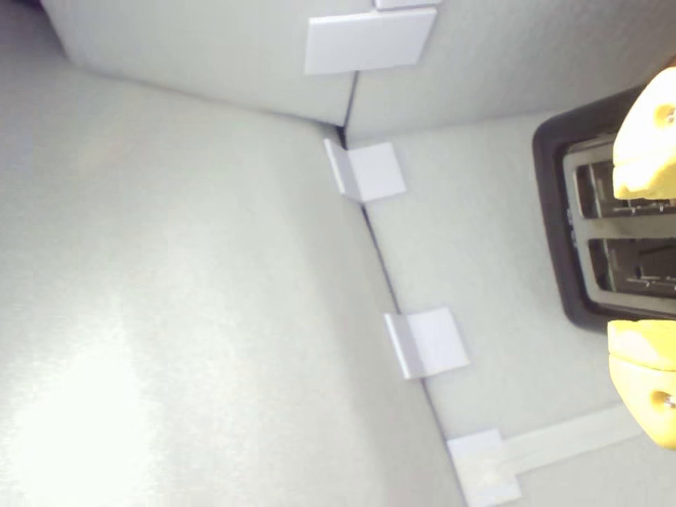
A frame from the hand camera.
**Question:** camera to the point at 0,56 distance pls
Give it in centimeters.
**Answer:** Its depth is about 42.2cm.

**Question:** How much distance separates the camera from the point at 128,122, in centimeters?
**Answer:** About 45.5cm from the camera.

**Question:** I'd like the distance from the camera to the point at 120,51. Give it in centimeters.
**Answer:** Depth: 44.6cm.

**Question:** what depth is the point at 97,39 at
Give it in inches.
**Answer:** 16.9in, roughly.

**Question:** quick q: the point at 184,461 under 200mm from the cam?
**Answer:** No

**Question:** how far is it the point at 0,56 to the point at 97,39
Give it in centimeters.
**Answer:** About 7.8cm apart.

